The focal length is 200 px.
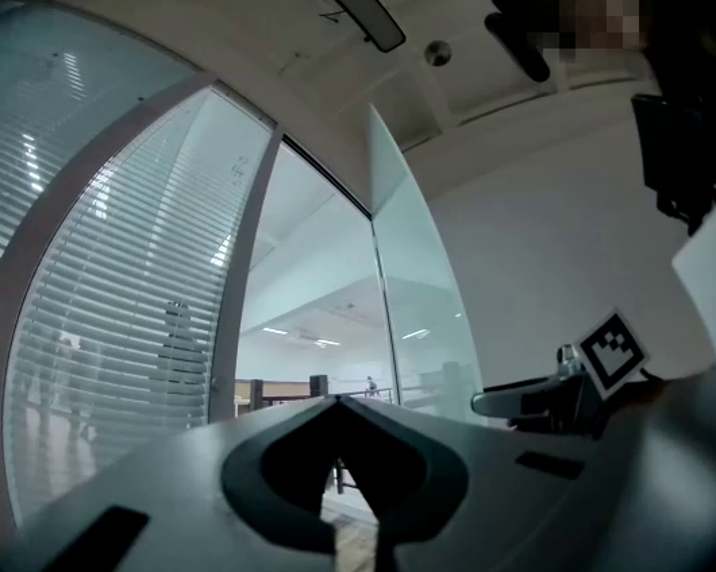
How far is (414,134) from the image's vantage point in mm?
2141

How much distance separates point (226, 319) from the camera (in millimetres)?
398

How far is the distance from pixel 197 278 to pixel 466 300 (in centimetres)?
134.9

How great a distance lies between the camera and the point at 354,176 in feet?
4.851

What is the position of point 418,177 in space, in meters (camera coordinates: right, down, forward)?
(0.633, -1.130, 1.965)

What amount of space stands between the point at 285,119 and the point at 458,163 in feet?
5.228

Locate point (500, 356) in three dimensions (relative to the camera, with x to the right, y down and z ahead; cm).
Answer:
(81.4, 39.1, 100.0)

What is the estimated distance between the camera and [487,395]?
187 millimetres

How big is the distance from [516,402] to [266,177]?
87.9 cm

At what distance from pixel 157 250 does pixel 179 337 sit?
0.643 ft

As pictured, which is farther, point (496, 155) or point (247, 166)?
point (496, 155)

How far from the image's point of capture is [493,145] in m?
1.547

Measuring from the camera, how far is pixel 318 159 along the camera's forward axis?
1064mm

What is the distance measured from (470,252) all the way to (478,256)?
6.3cm

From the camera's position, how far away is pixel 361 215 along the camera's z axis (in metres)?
1.432

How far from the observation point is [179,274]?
0.347 m

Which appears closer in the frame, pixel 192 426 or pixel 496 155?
pixel 192 426

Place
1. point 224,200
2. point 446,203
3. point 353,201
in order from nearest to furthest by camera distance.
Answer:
point 224,200 < point 353,201 < point 446,203

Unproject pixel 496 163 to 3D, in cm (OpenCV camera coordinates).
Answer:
(122.1, -107.3, 147.7)

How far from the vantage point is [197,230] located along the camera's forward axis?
1.343 ft

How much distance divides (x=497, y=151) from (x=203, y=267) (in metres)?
2.311

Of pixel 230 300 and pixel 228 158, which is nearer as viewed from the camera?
pixel 230 300

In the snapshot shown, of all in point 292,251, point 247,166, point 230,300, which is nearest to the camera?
point 230,300
